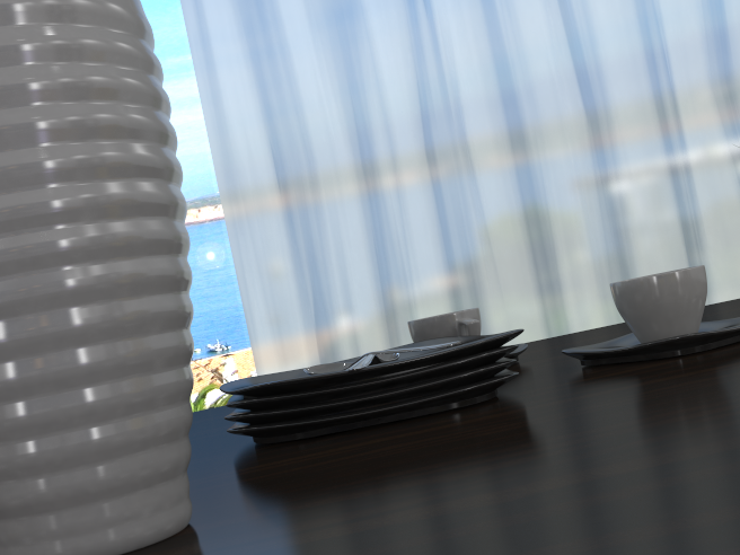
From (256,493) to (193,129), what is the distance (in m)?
3.33

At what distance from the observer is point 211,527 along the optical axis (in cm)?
44

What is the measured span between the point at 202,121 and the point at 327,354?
1.00 metres

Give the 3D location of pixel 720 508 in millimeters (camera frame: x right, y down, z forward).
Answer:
(107, 71, 311)

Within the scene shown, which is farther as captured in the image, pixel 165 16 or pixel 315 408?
pixel 165 16

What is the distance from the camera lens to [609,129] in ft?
12.5

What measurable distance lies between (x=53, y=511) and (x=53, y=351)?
69mm

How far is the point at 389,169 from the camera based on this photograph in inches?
144

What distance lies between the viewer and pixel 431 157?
3.62m

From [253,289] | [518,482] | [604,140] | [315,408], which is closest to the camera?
[518,482]

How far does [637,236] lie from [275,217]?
135 cm

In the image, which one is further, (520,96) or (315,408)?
(520,96)

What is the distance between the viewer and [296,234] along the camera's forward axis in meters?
3.53

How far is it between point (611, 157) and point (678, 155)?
0.81 ft

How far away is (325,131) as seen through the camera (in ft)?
11.8

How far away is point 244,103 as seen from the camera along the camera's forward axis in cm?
354

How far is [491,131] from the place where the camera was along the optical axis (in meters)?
3.66

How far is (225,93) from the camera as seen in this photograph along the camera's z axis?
357cm

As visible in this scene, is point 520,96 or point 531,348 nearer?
point 531,348

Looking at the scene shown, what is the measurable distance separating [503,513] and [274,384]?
357mm

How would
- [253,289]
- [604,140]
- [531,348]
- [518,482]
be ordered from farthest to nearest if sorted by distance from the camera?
[604,140] > [253,289] > [531,348] > [518,482]

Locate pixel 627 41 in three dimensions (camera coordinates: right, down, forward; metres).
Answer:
(0.93, -0.86, 3.78)

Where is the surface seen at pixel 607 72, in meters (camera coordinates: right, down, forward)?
(0.87, -0.75, 3.81)
